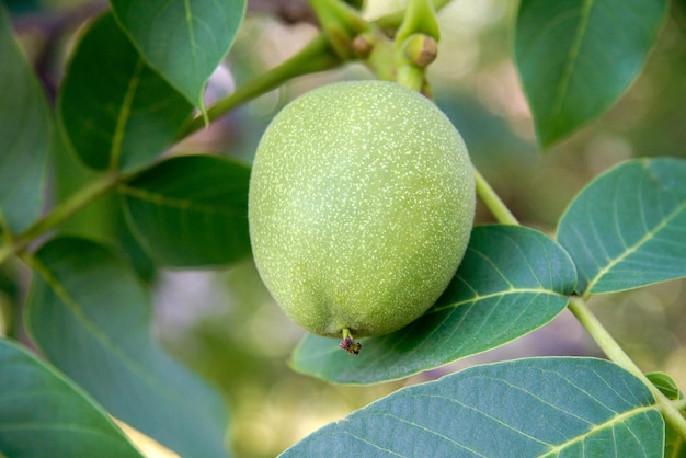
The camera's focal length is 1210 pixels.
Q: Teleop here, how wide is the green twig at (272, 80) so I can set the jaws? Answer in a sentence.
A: I'd say 0.4 cm.
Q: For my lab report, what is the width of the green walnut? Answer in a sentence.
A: I'd estimate 4.1 cm.
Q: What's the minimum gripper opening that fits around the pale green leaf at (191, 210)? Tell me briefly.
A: 2.7 cm, roughly.
